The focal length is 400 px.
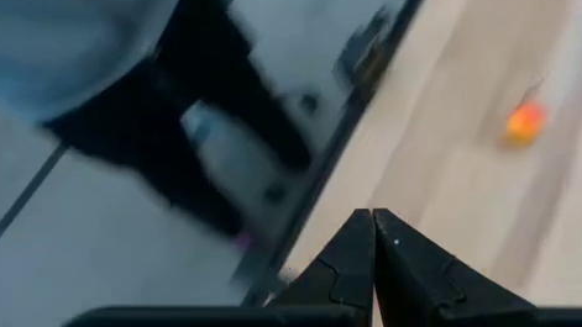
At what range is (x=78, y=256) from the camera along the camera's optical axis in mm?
1526

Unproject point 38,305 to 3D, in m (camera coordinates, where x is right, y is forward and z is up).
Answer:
(-0.892, 1.516, -0.506)

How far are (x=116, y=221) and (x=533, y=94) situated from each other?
1.477 meters

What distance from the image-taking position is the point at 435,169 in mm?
341

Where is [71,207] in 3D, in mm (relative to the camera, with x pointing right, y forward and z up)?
(-855, 1649, -173)

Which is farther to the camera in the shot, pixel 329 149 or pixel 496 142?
pixel 329 149

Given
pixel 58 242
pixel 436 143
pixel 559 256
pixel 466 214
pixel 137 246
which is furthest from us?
pixel 58 242

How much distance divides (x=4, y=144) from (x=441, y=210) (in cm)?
227.2

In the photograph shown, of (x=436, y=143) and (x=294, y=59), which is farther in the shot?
(x=294, y=59)

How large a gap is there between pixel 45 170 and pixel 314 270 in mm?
2054

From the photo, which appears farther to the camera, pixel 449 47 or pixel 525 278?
pixel 449 47

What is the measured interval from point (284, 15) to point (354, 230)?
1667 mm

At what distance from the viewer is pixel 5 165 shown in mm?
1952

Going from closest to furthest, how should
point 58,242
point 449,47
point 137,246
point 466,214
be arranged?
1. point 466,214
2. point 449,47
3. point 137,246
4. point 58,242

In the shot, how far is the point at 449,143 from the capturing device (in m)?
0.345

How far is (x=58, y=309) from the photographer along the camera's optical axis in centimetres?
147.0

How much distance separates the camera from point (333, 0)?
1.549 meters

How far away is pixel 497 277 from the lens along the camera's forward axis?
287 millimetres

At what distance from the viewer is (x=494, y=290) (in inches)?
2.30

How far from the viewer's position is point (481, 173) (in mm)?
323

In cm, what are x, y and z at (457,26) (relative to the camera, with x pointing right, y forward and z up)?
(17.2, 39.1, 14.1)

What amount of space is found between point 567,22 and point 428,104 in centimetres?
14.9

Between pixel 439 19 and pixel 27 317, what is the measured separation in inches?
67.12
